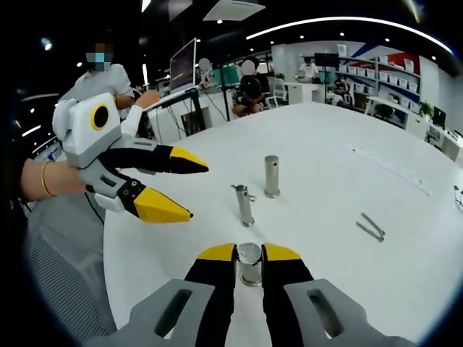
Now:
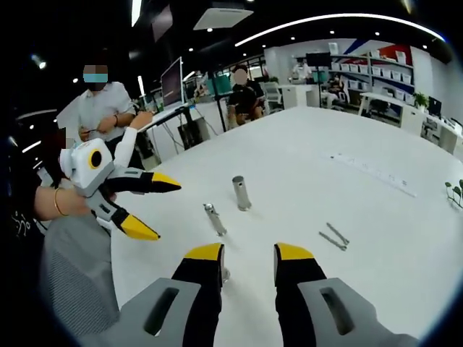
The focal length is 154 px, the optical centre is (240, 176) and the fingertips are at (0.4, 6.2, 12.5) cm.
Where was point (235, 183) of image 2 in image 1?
[268, 163]
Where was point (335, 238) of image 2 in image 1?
[371, 228]
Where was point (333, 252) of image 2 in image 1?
[370, 243]
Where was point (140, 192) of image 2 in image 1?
[151, 171]
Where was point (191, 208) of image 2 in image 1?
[211, 196]
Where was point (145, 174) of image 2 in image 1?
[160, 147]
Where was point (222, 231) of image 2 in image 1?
[249, 221]
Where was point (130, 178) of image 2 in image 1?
[140, 151]
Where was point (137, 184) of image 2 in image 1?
[149, 160]
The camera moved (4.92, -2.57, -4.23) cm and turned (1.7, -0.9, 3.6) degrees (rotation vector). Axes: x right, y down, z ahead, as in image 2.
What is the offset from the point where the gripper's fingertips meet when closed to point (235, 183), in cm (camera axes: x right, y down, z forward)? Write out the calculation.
In image 1: (268, 163)
Lens distortion: small
Without the rotation = (268, 163) rotated by (-1.7, 0.9, -3.6) degrees = (270, 166)
Disparity in x = 270 - 235 = 35 px
Pixels from centre = 270 - 240 = 30 px
Depth = (focal length * move right - pixels from centre * move ahead) / disparity = (154 * 4.92 - 30 * (-4.23)) / 35 = (757.68 - (-126.9)) / 35 = 884.58 / 35 = 25.3 cm
Right of the camera = (x - centre x) * depth / focal length = (235 - 240) * 25.3 / 154 = -0.8 cm
Down from the camera = (y - centre y) * depth / focal length = (183 - 176) * 25.3 / 154 = 1.1 cm
From the fingertips = (right, down, depth) - fingertips = (-0.8, 1.1, 25.3) - (0.4, 6.2, 12.5) = (-1.2, -5.1, 12.8) cm
Between the fingers? no
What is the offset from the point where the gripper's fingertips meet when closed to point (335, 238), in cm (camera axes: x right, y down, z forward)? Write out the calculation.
In image 1: (371, 228)
Lens distortion: too large to triangulate
Depth ~ 18.8 cm
Right of the camera ~ 14.4 cm
Down from the camera ~ 9.3 cm
From the fingertips = (right, down, depth) - fingertips = (14.4, 9.3, 18.8) - (0.4, 6.2, 12.5) = (14.0, 3.1, 6.3) cm
Between the fingers? no
